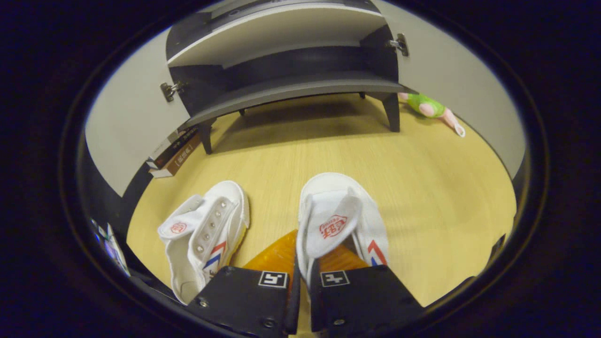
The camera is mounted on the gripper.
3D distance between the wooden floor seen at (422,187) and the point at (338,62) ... 0.466 meters
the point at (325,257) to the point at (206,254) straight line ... 0.104 meters
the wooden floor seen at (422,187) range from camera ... 0.172 meters
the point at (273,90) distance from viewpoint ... 0.231 meters
